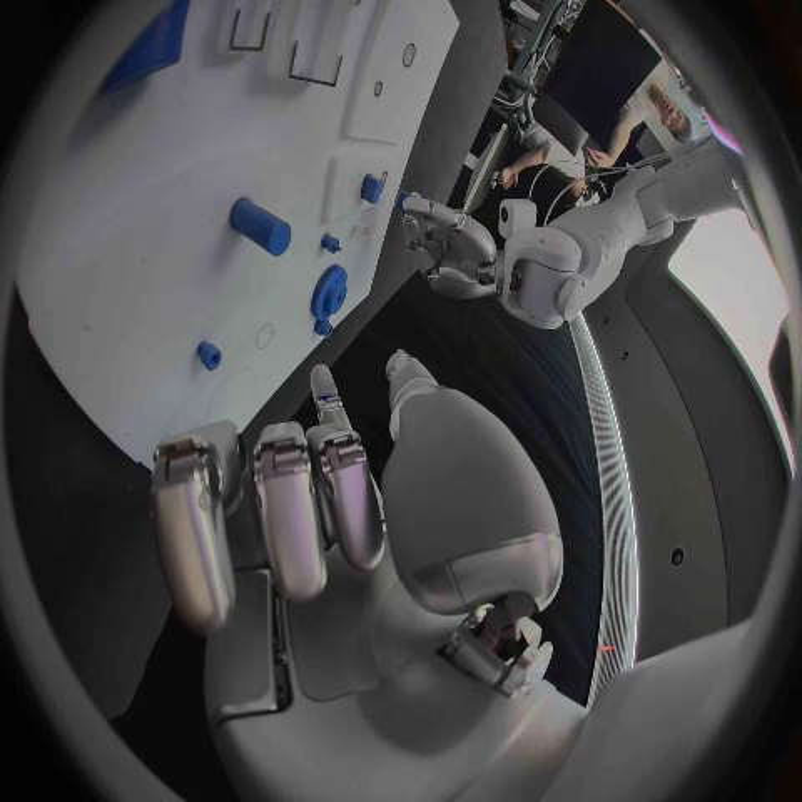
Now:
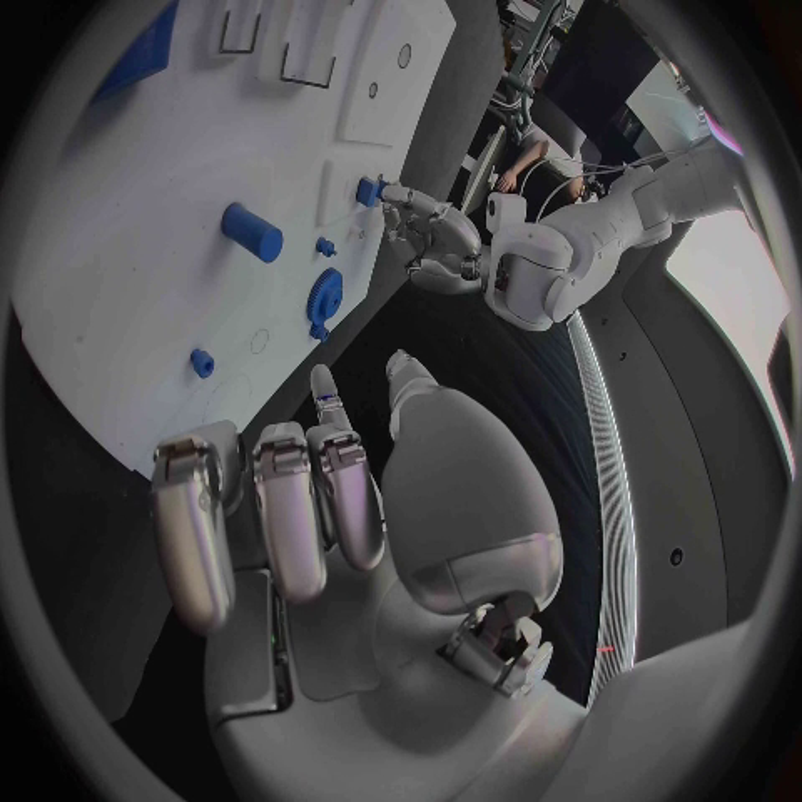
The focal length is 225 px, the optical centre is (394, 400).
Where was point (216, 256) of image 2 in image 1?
[224, 249]
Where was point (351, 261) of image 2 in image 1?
[355, 258]
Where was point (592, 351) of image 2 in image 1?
[593, 351]
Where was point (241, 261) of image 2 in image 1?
[249, 254]
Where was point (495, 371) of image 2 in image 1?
[497, 370]
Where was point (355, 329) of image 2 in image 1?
[357, 327]
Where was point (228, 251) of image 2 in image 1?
[236, 244]
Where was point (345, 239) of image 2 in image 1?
[349, 236]
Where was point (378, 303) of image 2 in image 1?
[381, 300]
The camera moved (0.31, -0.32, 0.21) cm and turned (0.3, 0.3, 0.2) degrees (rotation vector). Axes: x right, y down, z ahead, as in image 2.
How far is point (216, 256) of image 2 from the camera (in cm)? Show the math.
Match in image 1: (224, 249)
Lens distortion: too large to triangulate
Depth ~ 9.8 cm
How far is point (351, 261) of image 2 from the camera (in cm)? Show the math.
Match in image 1: (355, 258)
Lens distortion: too large to triangulate
Depth ~ 29.4 cm
